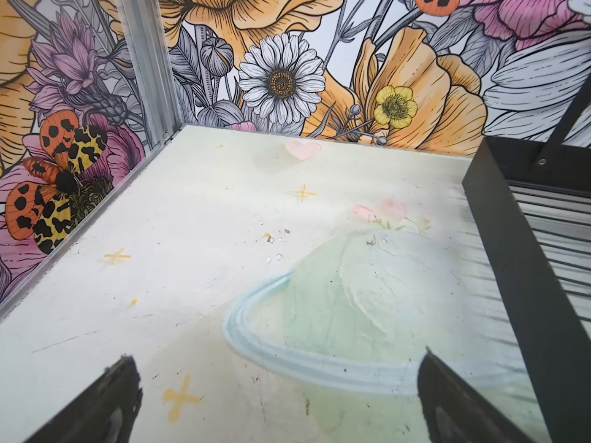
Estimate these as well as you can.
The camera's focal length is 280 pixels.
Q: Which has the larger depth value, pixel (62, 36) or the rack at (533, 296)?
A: pixel (62, 36)
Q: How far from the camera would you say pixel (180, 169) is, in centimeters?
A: 35
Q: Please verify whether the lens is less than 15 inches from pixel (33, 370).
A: yes
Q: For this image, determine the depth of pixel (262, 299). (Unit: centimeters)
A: 23
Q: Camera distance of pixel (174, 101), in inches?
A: 18
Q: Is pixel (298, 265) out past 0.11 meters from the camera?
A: yes
